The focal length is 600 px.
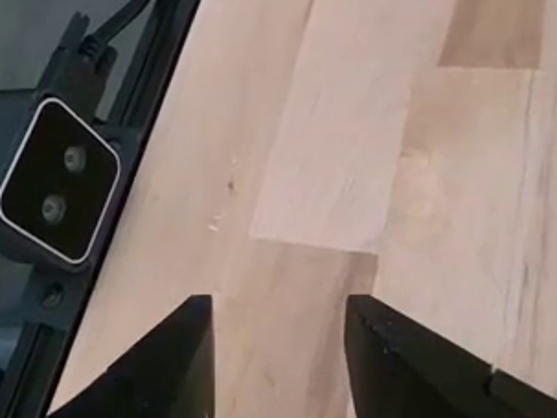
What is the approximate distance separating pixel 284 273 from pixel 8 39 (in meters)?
1.52

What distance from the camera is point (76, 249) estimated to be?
18.8 cm

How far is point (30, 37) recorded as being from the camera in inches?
56.98

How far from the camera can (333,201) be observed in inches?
7.66

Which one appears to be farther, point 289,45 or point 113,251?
point 289,45

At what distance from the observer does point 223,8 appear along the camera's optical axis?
0.812 feet

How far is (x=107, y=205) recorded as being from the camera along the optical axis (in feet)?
0.67

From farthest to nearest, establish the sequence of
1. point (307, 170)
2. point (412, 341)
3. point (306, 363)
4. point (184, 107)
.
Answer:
point (184, 107) → point (307, 170) → point (306, 363) → point (412, 341)

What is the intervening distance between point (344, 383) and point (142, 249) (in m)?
0.08

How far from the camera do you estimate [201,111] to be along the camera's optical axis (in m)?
0.23

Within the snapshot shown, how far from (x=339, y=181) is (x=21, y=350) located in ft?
0.40

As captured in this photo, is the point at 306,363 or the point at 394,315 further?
the point at 306,363

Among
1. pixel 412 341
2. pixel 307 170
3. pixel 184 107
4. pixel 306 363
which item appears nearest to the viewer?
pixel 412 341

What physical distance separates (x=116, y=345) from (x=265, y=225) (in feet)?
0.20

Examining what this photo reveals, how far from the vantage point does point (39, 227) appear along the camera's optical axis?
6.86 inches

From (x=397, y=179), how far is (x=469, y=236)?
0.094 ft

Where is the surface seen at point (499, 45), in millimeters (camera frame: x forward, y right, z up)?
(206, 73, 55)

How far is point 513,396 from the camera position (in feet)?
0.23

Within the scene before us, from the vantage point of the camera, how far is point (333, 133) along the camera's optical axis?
0.677ft

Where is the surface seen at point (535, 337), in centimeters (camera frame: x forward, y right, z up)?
(16.1, 6.7, -3.4)

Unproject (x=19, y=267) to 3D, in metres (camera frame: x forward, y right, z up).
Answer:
(0.216, -0.097, -0.022)

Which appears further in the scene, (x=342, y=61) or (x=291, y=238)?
(x=342, y=61)

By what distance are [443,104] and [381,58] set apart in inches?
1.17
